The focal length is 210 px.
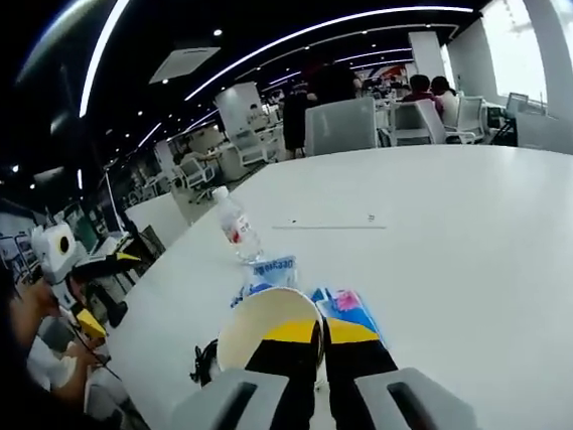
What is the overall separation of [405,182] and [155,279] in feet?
2.730

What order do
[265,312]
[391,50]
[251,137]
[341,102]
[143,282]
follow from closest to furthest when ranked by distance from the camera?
[265,312]
[143,282]
[341,102]
[251,137]
[391,50]

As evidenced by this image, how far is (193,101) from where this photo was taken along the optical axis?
507.3 cm

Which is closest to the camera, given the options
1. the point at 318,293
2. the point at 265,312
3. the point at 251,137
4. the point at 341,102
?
the point at 265,312

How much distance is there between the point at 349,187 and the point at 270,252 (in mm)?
322

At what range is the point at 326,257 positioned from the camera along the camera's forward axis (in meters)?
0.406

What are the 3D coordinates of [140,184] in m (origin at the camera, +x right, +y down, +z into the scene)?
(-4.150, -0.878, 4.914)

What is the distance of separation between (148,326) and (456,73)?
6.630m

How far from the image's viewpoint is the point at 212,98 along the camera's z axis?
16.658ft

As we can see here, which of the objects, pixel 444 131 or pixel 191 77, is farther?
pixel 191 77

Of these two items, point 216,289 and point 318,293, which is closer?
point 318,293

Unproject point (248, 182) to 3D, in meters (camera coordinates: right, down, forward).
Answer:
(-0.196, -0.163, 1.065)

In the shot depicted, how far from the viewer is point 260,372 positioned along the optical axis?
0.061 meters

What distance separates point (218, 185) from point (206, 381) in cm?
425.5

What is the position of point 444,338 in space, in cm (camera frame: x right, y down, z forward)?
(19.5, 15.9, 18.0)

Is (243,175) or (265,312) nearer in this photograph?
(265,312)

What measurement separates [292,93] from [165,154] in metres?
4.597

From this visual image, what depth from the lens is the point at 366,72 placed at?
15.698ft

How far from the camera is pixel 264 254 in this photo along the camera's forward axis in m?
0.490

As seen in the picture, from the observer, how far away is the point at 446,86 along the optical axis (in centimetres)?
155.5

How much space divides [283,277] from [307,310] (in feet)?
0.844

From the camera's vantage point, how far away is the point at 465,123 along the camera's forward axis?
4.986 feet

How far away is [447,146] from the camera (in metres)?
0.689
